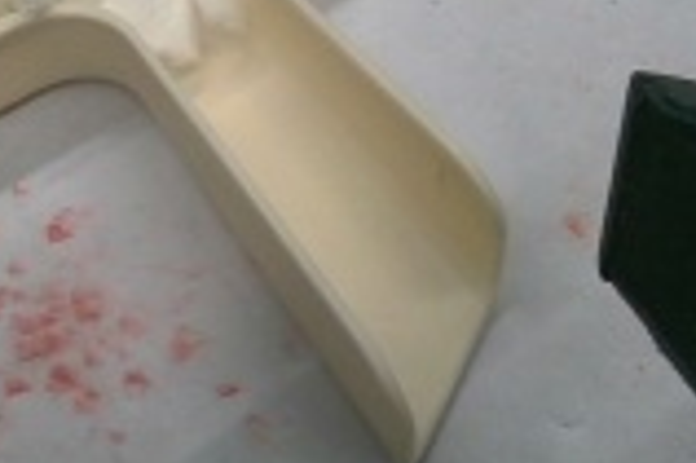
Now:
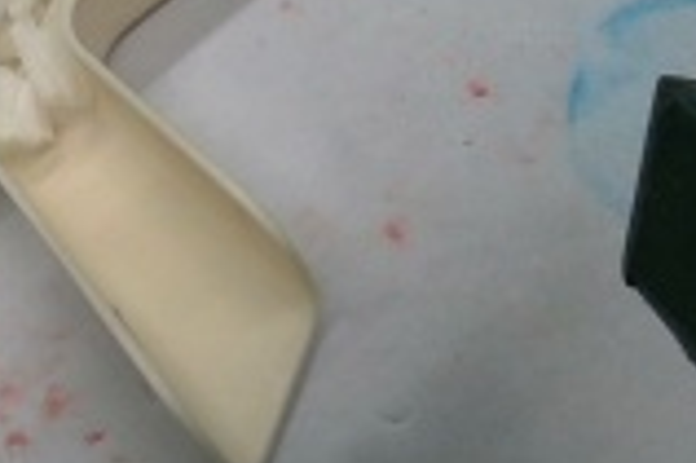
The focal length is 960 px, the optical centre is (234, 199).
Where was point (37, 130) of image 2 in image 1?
[187, 47]
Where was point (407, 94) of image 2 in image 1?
[592, 85]
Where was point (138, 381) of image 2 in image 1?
[281, 337]
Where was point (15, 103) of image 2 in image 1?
[168, 13]
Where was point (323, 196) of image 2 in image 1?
[497, 175]
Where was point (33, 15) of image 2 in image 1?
out of view
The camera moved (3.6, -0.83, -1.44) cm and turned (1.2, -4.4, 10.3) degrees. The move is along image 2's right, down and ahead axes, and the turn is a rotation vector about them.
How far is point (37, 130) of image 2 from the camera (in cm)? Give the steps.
Match in image 1: (187, 47)
Lens distortion: small
Corrected for the turn = (187, 47) rotated by (-1.2, 4.4, -10.3) degrees = (236, 72)
Shift in x = 236 - 37 = 199 px
Pixels from centre = 236 - 234 = 2 px
Depth = (focal length · move right - pixels from centre · move ahead) / shift = (960 · 3.6 - 2 · (-1.44)) / 199 = (3456 - (-2.88)) / 199 = 3458.88 / 199 = 17.4 cm
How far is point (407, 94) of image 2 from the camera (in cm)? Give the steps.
Match in image 1: (592, 85)
Lens distortion: small
Corrected for the turn = (592, 85) rotated by (-1.2, 4.4, -10.3) degrees = (651, 31)
Shift in x = 651 - 407 = 244 px
Pixels from centre = 651 - 234 = 417 px
Depth = (focal length · move right - pixels from centre · move ahead) / shift = (960 · 3.6 - 417 · (-1.44)) / 244 = (3456 - (-600.48)) / 244 = 4056.48 / 244 = 16.6 cm
